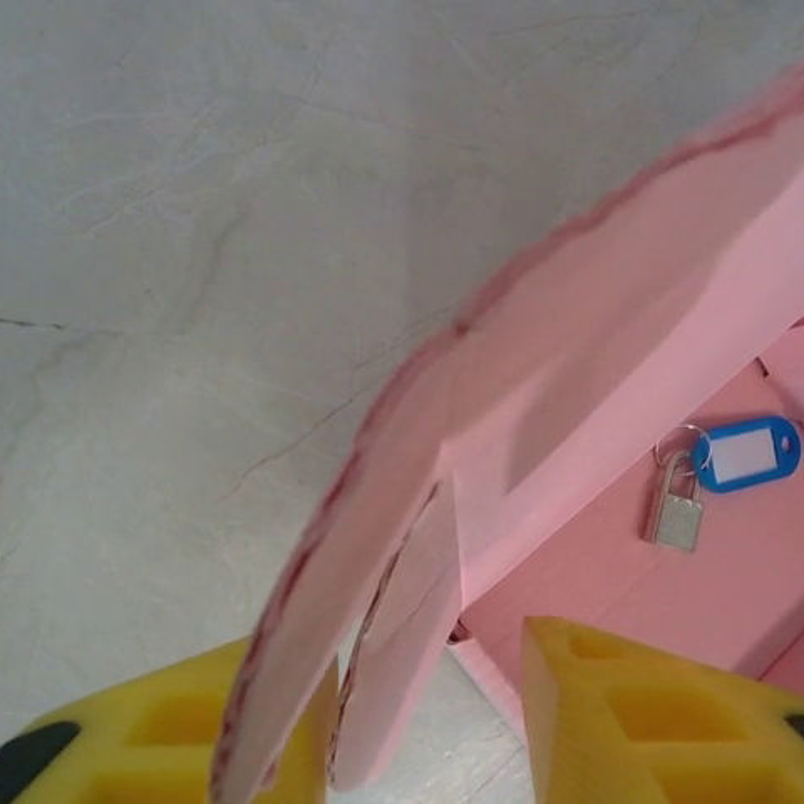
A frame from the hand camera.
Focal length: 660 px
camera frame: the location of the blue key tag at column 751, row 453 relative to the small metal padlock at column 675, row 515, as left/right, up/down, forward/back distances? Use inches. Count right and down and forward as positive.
[+1.1, -0.8, +0.2]

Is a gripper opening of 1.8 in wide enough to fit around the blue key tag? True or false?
true

